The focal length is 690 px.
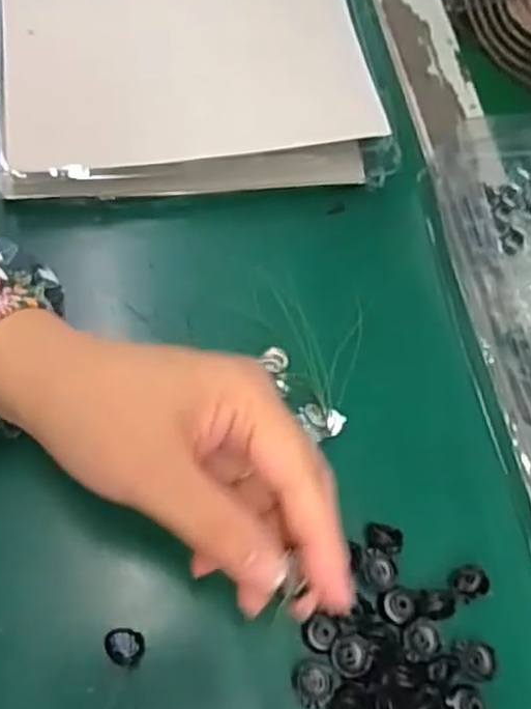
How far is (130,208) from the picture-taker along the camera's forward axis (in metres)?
0.361

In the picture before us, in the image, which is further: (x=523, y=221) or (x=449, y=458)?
(x=523, y=221)

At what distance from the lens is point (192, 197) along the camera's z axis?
0.364m

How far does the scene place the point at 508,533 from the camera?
31.9 centimetres

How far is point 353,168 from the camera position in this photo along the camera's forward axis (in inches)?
14.31

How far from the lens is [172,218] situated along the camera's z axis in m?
0.366

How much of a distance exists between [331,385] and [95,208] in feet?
0.501

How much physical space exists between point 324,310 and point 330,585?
0.485 feet

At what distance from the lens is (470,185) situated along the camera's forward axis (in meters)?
0.378

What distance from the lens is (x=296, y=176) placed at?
0.359m

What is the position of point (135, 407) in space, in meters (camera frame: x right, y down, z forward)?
(-0.042, 0.017, 0.218)

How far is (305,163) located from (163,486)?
202 mm

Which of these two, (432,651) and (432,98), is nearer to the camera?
(432,651)

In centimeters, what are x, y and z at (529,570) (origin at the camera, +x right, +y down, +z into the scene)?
(11.3, 9.5, 31.4)

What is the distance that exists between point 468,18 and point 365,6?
73mm

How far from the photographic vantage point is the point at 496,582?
1.021 feet

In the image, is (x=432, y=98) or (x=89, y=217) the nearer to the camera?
(x=89, y=217)

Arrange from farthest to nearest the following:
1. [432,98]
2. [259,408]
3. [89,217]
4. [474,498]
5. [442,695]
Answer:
[432,98]
[89,217]
[474,498]
[442,695]
[259,408]

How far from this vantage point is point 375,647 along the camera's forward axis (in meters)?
0.287

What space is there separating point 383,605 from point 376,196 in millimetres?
210

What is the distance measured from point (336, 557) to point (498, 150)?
0.828 feet

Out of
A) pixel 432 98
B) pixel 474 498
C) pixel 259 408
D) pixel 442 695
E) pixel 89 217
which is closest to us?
pixel 259 408

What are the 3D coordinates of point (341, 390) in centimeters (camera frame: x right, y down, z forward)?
(3.4, 1.7, 33.0)
